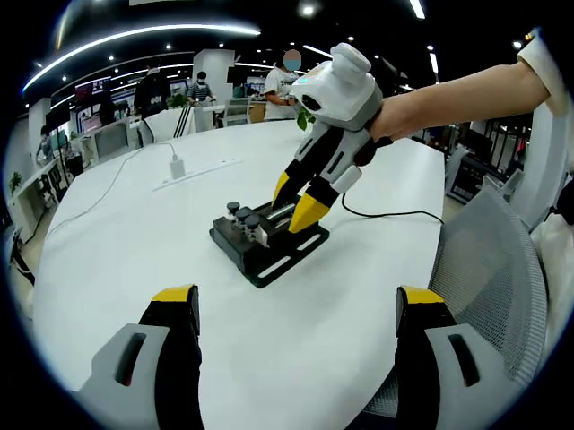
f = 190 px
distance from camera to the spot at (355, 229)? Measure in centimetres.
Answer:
About 33.2 centimetres
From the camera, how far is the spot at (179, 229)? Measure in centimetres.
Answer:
About 29.0 centimetres
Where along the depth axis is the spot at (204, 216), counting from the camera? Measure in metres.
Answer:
About 0.329 metres
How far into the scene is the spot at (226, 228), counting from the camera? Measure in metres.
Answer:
About 0.243 metres
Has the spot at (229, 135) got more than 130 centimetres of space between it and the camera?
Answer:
No
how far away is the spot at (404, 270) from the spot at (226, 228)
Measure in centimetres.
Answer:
About 27.5 centimetres
